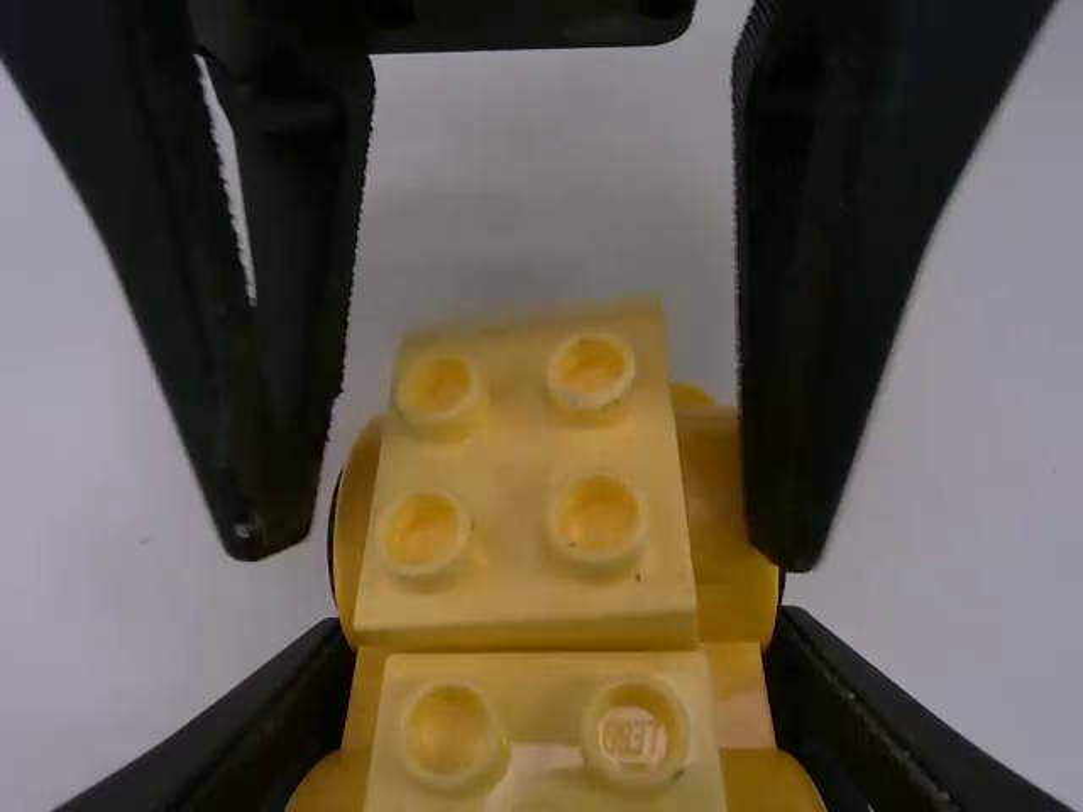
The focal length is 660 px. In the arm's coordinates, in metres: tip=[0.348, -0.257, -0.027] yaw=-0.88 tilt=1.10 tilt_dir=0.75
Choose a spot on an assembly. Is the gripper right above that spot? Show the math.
Assembly: at (533, 481)
Spot straight below the gripper: (559, 652)
Gap right in the picture ≈ 0.001 m
Gap up in the picture ≈ 0.007 m
Picture right, in the arm's axes = (cos(yaw), sin(yaw)) = (cos(-0.88), sin(-0.88)) = (0.637, -0.771)
Picture up, in the arm's axes = (-sin(yaw), cos(yaw)) = (0.771, 0.637)
Move = gap right · picture right + gap up · picture up = 0.001 · (0.637, -0.771) + 0.007 · (0.771, 0.637) = (0.006, 0.004) m
Goal = tip + move = (0.348, -0.257) + (0.006, 0.004) = (0.354, -0.253) m
Distance to move = √(0.006² + 0.004²) = 0.007 m
Lined up (within 0.02 m)? 0.007 < 0.02, so yes
